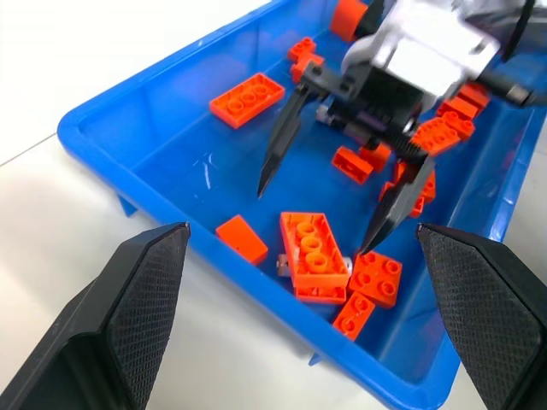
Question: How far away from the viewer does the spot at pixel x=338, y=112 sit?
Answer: 210 mm

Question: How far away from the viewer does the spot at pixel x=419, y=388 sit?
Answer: 125 mm

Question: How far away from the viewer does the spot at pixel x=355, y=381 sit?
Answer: 135 mm

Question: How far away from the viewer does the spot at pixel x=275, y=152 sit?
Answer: 208 mm

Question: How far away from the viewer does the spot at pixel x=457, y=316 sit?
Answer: 84 mm

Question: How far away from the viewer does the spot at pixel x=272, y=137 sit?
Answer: 213 mm

